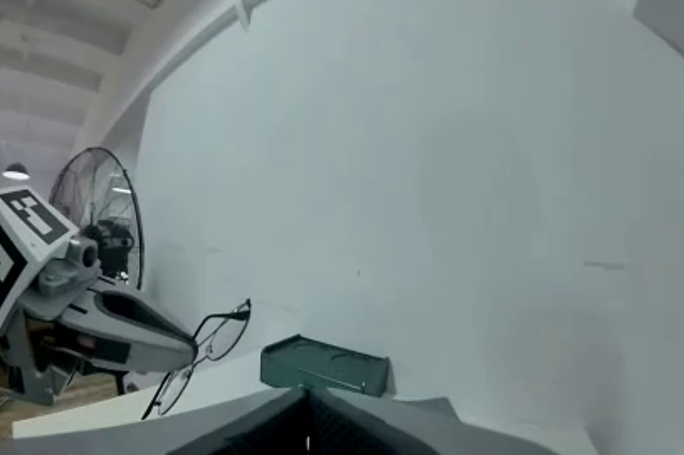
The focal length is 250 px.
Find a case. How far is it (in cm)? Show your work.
Position in the image: (325, 368)
Edge pixels: (260, 358), (391, 371)
Size in the image = √((391 - 260)² + (371 - 358)²) = 132 px
True size ≈ 28.3 cm
Depth = focal length × true size / size in the image = 250 × 28.3 / 132 = 53.6 cm
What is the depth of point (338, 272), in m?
0.602
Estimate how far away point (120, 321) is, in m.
0.161
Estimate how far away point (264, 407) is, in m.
0.090
